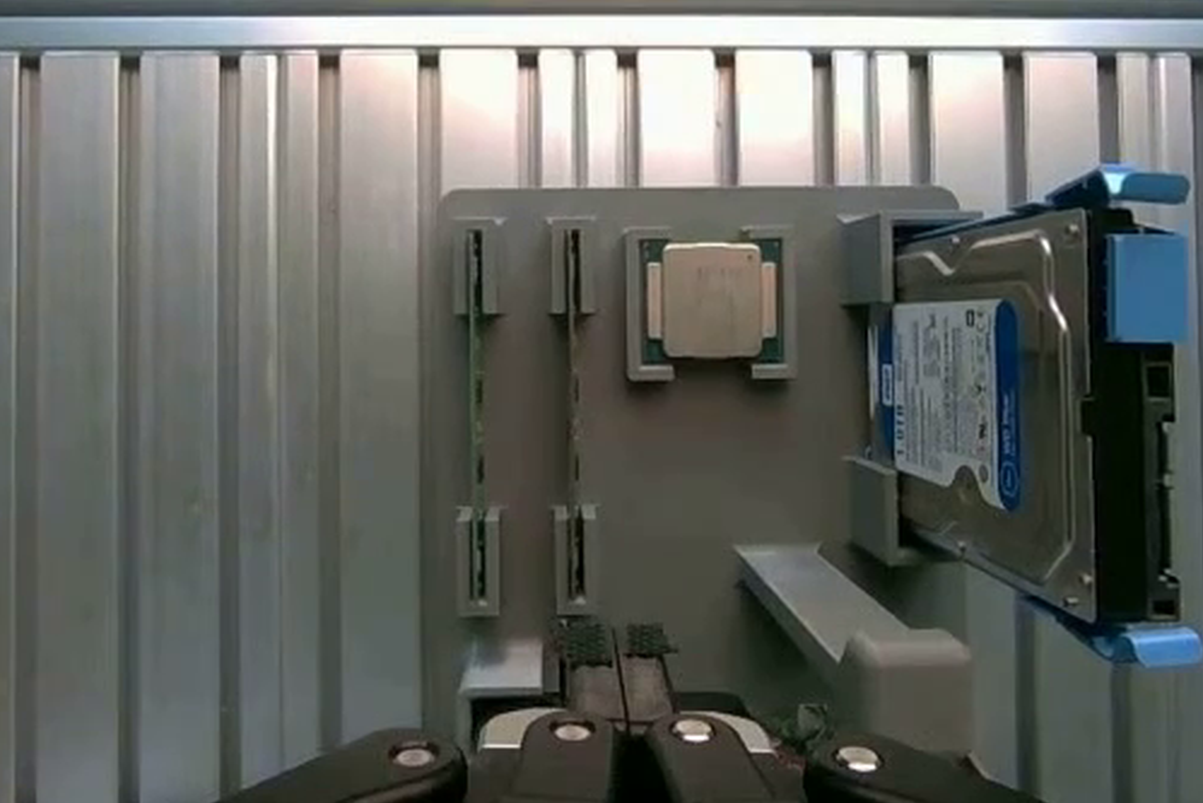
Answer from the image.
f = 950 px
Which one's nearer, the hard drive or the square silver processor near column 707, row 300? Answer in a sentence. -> The hard drive sits closer.
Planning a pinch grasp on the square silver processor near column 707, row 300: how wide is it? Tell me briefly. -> About 0.044 m.
